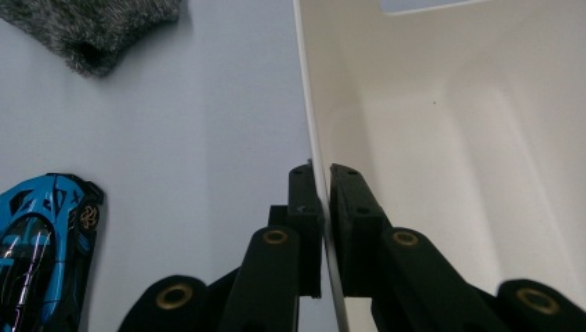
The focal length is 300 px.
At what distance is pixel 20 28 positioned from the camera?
0.25 metres

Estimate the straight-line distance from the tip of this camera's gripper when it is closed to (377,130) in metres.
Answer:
0.14

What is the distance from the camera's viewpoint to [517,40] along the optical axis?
197 mm

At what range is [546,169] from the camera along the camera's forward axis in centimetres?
21.4

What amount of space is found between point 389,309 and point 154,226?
20.5 centimetres

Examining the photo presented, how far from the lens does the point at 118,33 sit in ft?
0.76

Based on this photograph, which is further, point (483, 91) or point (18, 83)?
point (18, 83)

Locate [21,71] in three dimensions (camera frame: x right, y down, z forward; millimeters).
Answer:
(-239, -83, 263)

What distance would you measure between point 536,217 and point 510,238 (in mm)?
25

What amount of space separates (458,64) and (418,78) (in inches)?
1.13

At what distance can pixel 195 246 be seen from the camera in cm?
22.2

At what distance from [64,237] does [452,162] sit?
0.926 ft

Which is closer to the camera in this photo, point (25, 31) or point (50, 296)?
point (50, 296)

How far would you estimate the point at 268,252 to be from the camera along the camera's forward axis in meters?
0.07

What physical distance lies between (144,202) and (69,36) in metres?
0.13

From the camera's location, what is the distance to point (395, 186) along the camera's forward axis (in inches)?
8.77

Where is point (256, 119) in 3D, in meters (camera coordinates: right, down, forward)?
(-0.030, -0.038, 0.246)

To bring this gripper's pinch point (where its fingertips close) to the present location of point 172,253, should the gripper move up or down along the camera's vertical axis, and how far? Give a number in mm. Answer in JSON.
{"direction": "down", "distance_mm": 59}

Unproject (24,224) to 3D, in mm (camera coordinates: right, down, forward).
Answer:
(-185, 41, 206)

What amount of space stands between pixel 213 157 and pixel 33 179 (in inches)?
5.18

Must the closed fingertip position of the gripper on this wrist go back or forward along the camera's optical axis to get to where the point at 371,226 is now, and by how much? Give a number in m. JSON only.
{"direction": "back", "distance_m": 0.039}

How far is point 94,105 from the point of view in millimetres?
253

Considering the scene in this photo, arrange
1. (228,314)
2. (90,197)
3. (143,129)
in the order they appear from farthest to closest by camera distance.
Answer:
1. (143,129)
2. (90,197)
3. (228,314)

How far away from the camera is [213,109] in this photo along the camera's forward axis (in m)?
0.25

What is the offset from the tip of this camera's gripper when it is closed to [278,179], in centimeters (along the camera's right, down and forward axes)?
(-2.0, 0.4, 12.1)

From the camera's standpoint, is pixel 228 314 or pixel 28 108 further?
pixel 28 108

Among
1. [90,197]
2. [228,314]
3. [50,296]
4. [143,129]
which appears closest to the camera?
[228,314]
